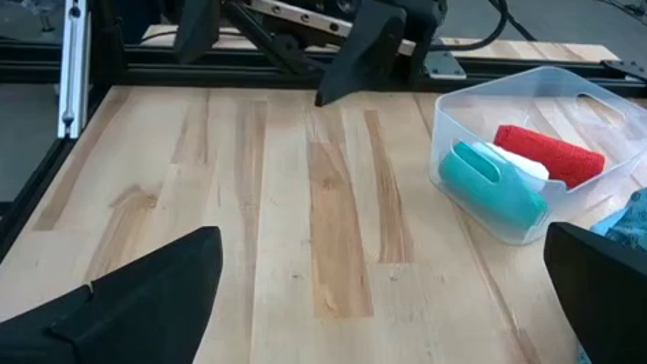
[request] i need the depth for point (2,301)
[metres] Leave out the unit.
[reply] 0.323
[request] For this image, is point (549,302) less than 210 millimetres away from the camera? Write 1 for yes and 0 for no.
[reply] 0
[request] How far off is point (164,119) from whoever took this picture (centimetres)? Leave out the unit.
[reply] 50.4
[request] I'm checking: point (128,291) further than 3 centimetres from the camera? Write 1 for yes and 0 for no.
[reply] 1
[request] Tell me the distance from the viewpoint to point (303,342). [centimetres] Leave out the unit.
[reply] 30.6
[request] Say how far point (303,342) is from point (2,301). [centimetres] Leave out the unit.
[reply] 21.1
